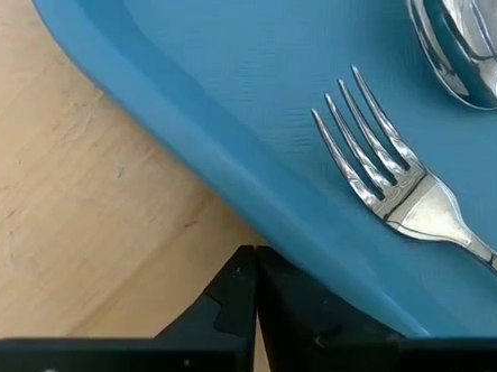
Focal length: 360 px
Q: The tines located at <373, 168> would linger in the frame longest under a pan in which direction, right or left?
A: right
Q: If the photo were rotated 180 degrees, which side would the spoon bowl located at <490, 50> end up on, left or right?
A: left
